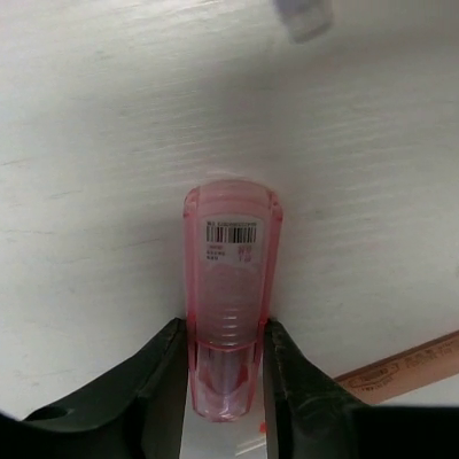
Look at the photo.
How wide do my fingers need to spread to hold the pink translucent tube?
~2.6 cm

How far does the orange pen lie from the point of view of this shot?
~15.2 cm

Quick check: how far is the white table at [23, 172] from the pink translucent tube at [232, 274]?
~6.6 cm

